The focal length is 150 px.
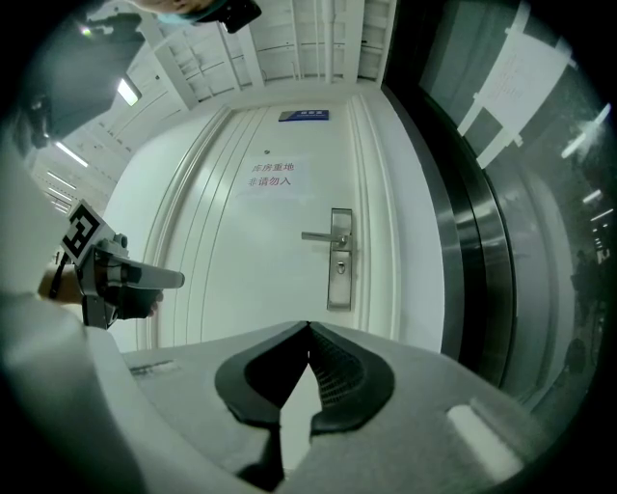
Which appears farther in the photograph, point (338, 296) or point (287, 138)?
point (287, 138)

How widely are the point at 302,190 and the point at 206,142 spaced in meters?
0.746

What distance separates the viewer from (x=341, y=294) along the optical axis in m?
0.403

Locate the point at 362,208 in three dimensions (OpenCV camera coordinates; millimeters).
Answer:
(175, -118, 448)

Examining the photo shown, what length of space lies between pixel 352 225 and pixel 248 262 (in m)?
0.366

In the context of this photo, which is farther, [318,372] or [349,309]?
[349,309]

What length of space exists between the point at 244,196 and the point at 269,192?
10.8cm

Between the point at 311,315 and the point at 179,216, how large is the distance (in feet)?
2.416

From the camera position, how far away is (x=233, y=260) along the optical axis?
1.548 feet

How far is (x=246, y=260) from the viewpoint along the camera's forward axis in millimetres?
467

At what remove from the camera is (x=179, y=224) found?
547 mm

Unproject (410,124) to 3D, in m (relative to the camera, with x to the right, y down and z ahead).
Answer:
(0.497, -0.593, 0.506)

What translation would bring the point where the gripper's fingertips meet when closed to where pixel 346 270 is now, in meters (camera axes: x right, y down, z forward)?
(0.118, 0.022, 0.314)

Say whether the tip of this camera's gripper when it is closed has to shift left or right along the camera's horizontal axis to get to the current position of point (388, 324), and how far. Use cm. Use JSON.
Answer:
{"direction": "right", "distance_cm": 21.3}

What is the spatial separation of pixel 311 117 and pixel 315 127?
0.394 feet

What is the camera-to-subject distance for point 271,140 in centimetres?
63.7

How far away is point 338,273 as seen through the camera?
16.58 inches

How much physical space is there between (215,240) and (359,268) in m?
0.519

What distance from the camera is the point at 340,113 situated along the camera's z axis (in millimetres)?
672

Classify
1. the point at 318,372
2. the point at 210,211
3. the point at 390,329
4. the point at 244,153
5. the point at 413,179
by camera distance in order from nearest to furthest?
the point at 318,372
the point at 390,329
the point at 413,179
the point at 210,211
the point at 244,153

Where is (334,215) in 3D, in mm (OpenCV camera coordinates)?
(84, -100, 479)

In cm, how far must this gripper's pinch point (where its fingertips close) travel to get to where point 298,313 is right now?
33.4

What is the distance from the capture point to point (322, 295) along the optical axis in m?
0.414

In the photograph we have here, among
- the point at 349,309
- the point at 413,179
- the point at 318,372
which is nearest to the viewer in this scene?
the point at 318,372

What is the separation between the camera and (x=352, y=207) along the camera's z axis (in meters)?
0.482

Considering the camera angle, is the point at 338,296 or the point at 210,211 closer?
the point at 338,296

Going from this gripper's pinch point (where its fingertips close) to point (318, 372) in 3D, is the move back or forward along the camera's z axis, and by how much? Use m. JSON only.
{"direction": "back", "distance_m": 0.032}
